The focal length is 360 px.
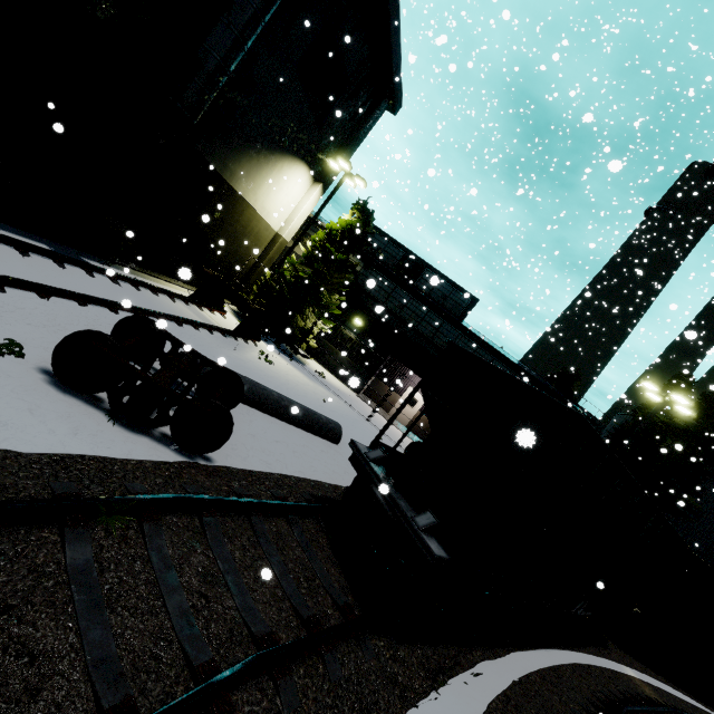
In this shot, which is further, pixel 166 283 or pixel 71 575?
pixel 166 283

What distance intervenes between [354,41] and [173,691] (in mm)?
21744

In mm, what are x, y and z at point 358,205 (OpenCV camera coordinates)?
(93, -8429, 19906)

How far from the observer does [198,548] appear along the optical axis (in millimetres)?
4453

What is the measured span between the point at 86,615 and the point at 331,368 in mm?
20965

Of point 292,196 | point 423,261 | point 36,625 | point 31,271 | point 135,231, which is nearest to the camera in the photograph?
point 36,625

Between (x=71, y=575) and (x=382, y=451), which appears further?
(x=382, y=451)

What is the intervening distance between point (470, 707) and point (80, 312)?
10.2 meters

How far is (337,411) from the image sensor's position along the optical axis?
1609 cm

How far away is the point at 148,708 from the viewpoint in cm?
281

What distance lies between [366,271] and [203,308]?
11815mm

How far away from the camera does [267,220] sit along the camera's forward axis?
19.6 m

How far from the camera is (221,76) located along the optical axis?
9984 millimetres

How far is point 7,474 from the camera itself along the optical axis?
370cm

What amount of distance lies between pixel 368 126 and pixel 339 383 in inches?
609

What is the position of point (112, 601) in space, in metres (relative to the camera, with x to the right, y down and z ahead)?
(-2.27, 2.27, 3.30)

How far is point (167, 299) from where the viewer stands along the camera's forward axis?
13.0 m

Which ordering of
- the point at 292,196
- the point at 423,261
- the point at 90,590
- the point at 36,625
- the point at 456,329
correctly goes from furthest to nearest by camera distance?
the point at 423,261 → the point at 456,329 → the point at 292,196 → the point at 90,590 → the point at 36,625

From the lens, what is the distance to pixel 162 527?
4.28m

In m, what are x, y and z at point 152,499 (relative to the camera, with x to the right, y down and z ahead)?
(-2.46, 1.71, 4.29)

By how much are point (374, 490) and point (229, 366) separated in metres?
6.98

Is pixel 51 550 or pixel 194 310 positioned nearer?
pixel 51 550

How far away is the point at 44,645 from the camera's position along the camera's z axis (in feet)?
8.98
